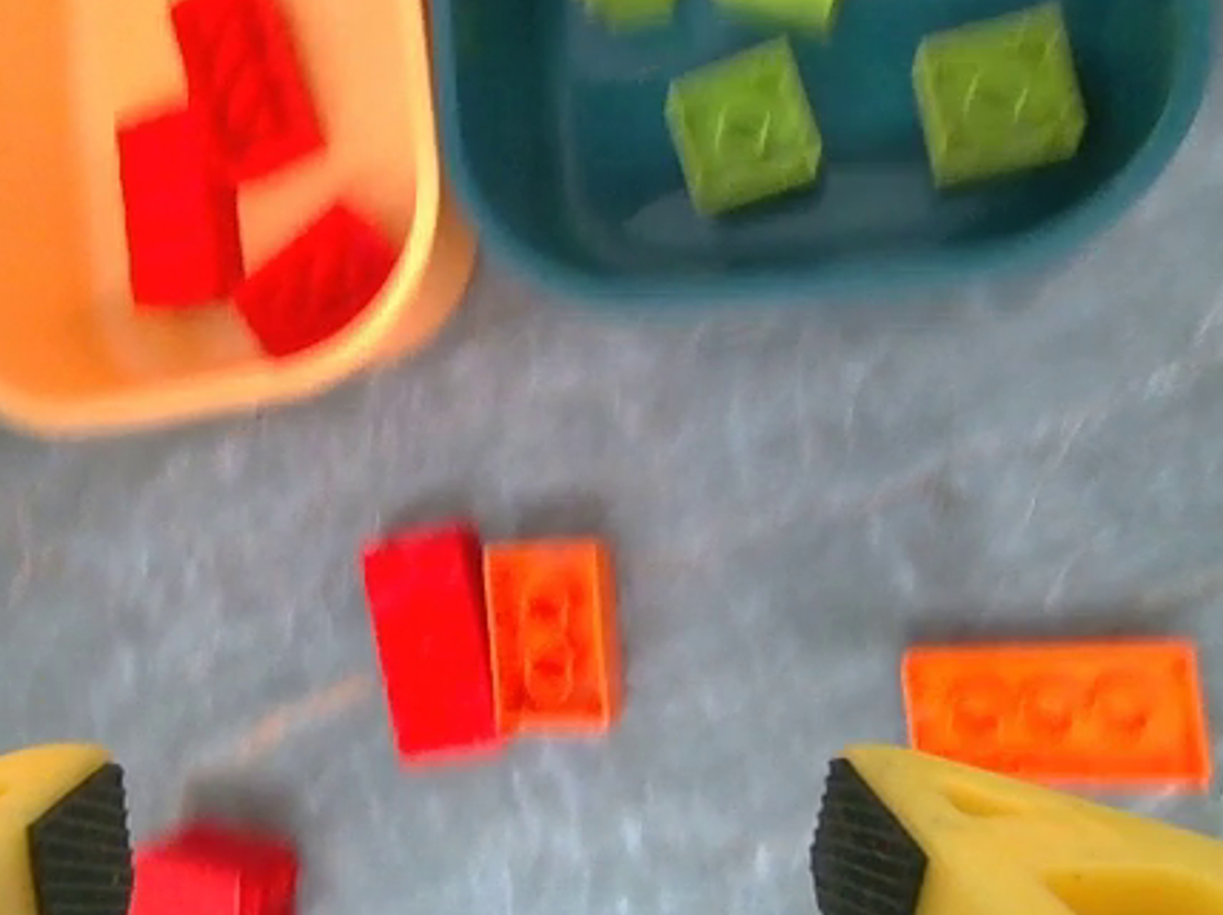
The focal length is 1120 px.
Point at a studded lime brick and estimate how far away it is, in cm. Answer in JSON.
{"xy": [999, 84], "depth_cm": 26.7}
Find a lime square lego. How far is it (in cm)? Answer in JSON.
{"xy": [736, 115], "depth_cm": 29.0}
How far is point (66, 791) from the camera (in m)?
0.081
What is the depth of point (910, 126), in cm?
29.4
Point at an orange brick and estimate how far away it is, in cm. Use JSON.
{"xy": [1093, 714], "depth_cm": 26.3}
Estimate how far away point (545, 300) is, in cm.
33.0
